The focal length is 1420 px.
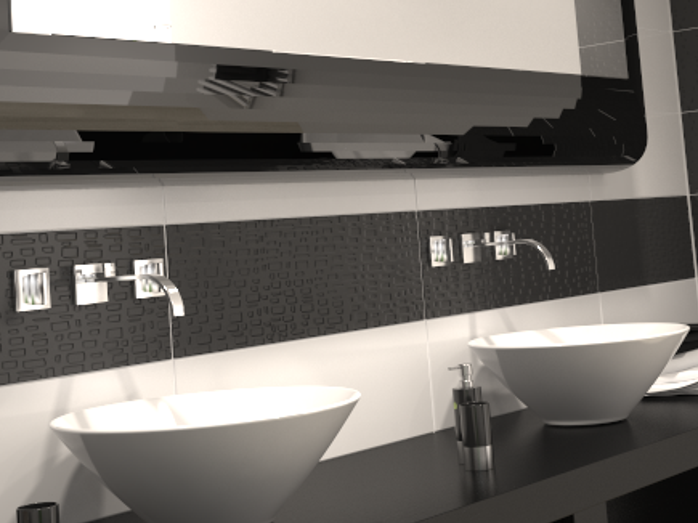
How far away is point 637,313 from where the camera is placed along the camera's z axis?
176 inches

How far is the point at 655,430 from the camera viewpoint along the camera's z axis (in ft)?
11.0

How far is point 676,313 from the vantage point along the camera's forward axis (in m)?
4.67

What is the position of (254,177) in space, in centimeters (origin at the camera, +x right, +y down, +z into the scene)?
(-20, -18, 309)

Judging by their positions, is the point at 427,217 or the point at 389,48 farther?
the point at 427,217

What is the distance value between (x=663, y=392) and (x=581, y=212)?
615mm

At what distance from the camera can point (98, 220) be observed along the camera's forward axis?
2.88 meters

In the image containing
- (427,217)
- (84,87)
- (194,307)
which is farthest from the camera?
(427,217)

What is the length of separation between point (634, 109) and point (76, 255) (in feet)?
6.14

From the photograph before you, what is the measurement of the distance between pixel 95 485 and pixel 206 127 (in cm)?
72

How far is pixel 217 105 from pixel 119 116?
24 cm

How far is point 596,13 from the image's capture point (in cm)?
390

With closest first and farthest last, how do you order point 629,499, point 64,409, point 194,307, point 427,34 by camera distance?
point 64,409, point 194,307, point 427,34, point 629,499

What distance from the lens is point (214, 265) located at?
311 centimetres

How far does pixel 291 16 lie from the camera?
295 cm

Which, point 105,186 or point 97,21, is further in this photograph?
point 105,186

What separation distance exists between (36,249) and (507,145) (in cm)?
136

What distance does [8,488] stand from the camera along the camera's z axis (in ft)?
8.86

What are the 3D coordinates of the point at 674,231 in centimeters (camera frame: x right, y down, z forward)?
(108, -10, 470)

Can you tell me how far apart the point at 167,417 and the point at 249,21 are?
801 millimetres

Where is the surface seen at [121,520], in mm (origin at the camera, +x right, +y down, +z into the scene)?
(-432, 487, 2817)

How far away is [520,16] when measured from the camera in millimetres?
3605

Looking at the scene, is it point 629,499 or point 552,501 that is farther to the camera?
point 629,499
